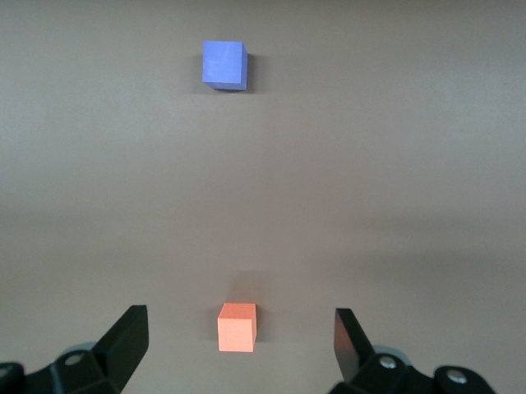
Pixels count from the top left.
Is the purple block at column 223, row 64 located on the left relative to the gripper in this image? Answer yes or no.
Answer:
Yes.
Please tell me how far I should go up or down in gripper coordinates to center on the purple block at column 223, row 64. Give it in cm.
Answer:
It's 22.4 centimeters up in the gripper's frame.
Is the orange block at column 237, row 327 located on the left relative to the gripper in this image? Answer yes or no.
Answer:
Yes.
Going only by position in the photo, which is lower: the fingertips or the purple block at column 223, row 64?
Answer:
In the photo, the fingertips appear lower than the purple block at column 223, row 64.
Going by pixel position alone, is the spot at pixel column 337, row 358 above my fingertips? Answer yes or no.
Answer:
No.
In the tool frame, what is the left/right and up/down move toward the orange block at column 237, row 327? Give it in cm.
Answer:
Move 3.3 centimeters left and 20.9 centimeters down.
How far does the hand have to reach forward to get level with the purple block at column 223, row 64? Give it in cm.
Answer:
Estimated 34.3 centimeters.
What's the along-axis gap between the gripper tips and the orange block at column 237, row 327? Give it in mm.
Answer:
368 millimeters or so.
